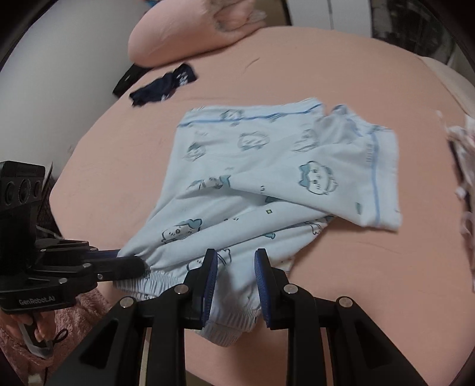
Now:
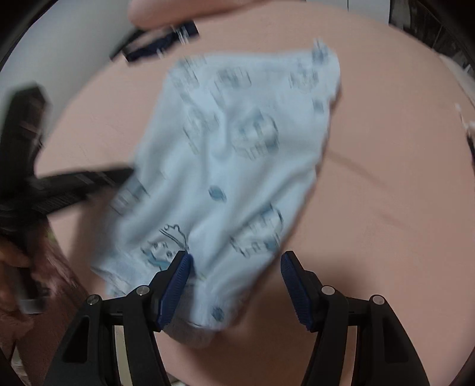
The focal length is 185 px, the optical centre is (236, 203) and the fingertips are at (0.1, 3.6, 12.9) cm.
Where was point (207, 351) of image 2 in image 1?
[241, 356]
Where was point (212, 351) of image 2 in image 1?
[245, 356]
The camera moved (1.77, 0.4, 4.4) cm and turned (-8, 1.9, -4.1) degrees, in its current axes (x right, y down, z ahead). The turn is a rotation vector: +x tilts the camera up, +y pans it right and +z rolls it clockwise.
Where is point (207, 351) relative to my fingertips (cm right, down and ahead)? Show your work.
In image 1: (241, 356)
Lens distortion: too large to triangulate
Depth ≈ 12.4 cm
Right of the camera ≈ -2.5 cm
Down from the camera ≈ 13.2 cm
Offset = (right, down, depth) - fingertips = (-2.5, 13.2, 12.4) - (0.1, 3.6, 12.9) = (-2.6, 9.6, -0.5) cm
Between the fingers? no
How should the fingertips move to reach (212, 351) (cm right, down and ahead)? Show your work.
In image 1: (245, 356)
Lens distortion: too large to triangulate
Depth ≈ 12.3 cm
Right of the camera ≈ -2.1 cm
Down from the camera ≈ 13.0 cm
Offset = (right, down, depth) - fingertips = (-2.1, 13.0, 12.3) - (0.1, 3.6, 12.9) = (-2.2, 9.4, -0.6) cm
Between the fingers? no
